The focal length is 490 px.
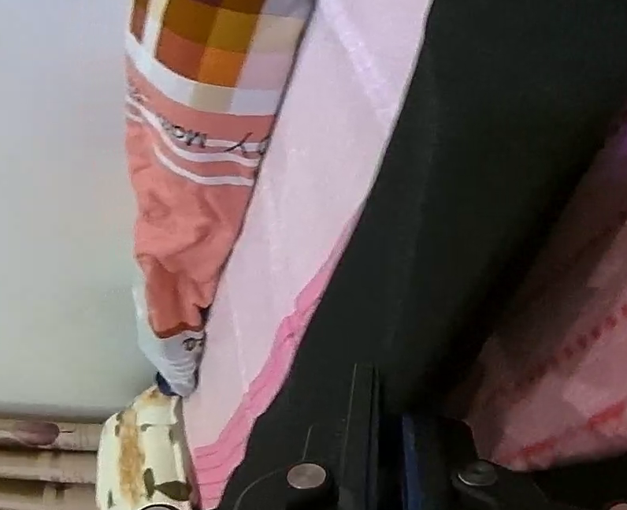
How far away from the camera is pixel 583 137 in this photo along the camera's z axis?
0.10 m

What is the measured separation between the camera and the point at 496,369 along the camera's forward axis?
14.0 centimetres

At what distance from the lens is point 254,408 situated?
15.61 inches

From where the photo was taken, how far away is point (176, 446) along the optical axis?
740mm

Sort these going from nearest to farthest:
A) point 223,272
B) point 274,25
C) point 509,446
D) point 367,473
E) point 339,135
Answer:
1. point 367,473
2. point 509,446
3. point 339,135
4. point 274,25
5. point 223,272

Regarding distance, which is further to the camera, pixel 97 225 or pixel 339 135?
pixel 97 225

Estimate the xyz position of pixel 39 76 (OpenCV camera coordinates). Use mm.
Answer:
(-315, -196, 463)

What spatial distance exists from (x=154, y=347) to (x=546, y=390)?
2.023ft

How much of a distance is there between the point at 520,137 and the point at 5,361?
3.658 ft

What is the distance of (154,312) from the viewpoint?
1.948ft

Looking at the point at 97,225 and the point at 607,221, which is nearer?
the point at 607,221

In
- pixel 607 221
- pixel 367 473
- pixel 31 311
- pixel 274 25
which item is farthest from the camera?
pixel 31 311

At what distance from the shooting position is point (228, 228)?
46.6 centimetres

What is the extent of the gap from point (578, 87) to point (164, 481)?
0.79 meters

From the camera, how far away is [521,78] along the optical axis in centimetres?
11.3

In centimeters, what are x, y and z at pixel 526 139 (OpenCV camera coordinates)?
(5.1, -2.9, 10.8)

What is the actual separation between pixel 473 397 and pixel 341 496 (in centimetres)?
8.8

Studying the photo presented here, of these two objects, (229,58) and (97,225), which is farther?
(97,225)

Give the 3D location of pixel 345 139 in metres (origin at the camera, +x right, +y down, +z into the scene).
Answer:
(0.016, -0.061, 0.254)

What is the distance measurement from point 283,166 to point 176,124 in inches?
3.95

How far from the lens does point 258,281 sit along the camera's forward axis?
398 millimetres

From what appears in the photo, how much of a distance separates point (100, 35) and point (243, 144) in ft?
0.75

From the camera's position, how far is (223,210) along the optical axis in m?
0.45
